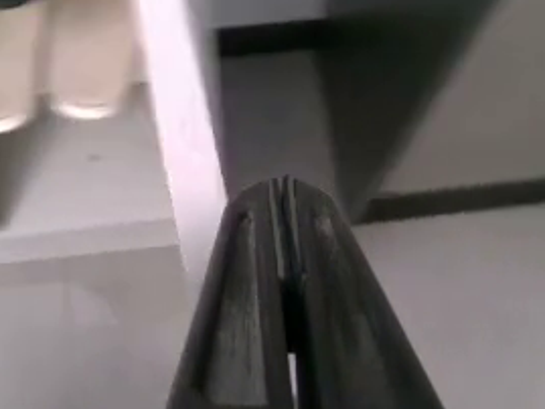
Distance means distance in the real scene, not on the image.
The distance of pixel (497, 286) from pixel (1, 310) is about 29.1 inches.
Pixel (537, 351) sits 37.7 inches from the camera.
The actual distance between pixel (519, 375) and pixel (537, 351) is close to 1.7 inches.
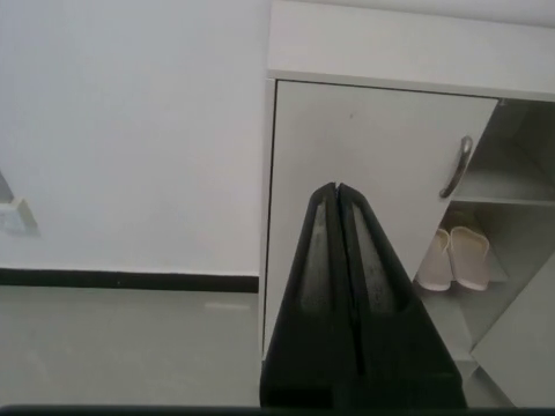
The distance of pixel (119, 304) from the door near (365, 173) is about 35.2 inches.
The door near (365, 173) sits 19.0 inches from the camera.
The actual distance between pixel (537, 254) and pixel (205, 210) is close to 28.7 inches.
